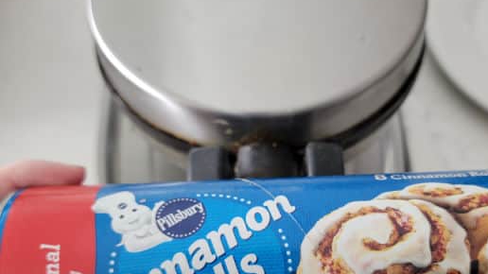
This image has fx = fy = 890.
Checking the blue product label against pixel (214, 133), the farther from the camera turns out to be pixel (214, 133).
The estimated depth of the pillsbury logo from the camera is 36.4 centimetres.
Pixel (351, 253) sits 35.5 centimetres from the camera.
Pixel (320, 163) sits 40.9 centimetres from the camera.
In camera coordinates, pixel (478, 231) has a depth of 35.9 centimetres.
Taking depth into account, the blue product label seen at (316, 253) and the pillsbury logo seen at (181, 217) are 5.7 centimetres apart.
